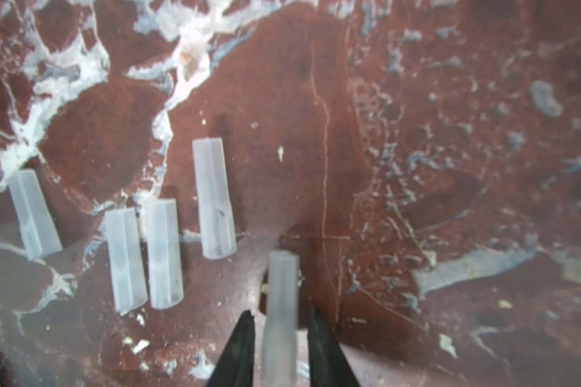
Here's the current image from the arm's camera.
**In gripper-forward terms, how far away is the protective caps from the tips? Tell me briefly.**
Around 16mm forward.

**Which way is the protective caps, left or right of the gripper jaws? Tell me briefly.**
Left.

**Report the protective caps's offset above or below the gripper's aim line in the gripper frame. Answer in a sentence.**
That's 17mm up, gripper frame.

